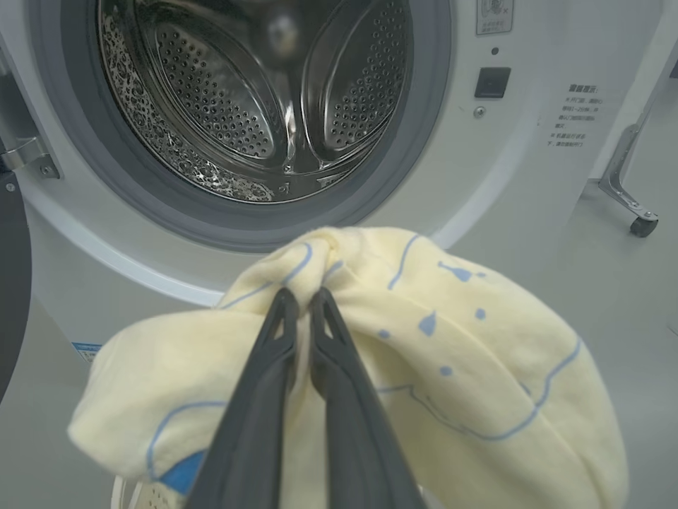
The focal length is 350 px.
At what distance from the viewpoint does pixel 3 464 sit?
0.445 m

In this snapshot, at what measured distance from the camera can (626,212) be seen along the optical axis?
1052 millimetres

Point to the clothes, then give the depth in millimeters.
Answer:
(453, 368), 97 millimeters

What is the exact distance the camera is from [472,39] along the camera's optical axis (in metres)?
0.247

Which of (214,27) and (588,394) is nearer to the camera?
(588,394)

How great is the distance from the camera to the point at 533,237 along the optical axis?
0.338 metres

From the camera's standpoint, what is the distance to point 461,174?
31.1 cm

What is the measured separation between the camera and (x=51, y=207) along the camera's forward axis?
0.320 metres

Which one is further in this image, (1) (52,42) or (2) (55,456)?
(2) (55,456)

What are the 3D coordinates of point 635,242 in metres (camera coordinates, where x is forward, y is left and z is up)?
(0.933, -0.745, 0.030)

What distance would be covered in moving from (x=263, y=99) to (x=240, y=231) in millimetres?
354

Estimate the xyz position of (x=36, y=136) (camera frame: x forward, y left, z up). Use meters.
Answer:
(0.276, 0.270, 0.105)

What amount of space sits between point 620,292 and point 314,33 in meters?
0.808

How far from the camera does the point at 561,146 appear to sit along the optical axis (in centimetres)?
28.1

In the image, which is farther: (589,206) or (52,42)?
(589,206)

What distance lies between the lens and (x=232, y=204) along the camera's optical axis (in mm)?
378

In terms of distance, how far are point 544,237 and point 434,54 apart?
19.6cm

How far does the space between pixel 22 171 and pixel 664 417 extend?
912 mm
